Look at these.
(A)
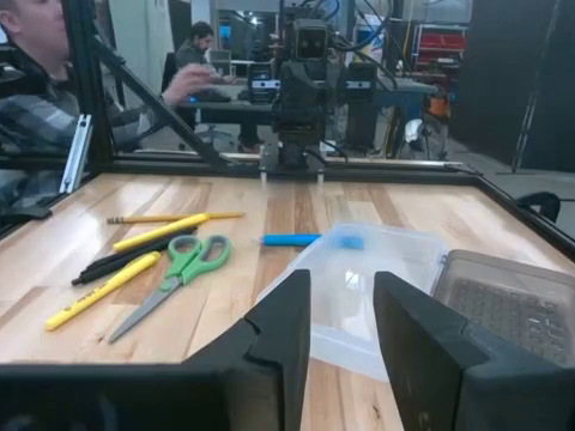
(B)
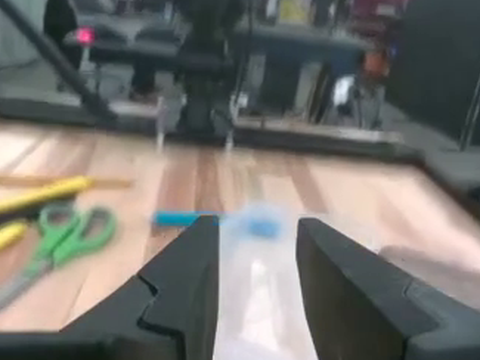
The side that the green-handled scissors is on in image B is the left.
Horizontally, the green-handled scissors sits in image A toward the left.
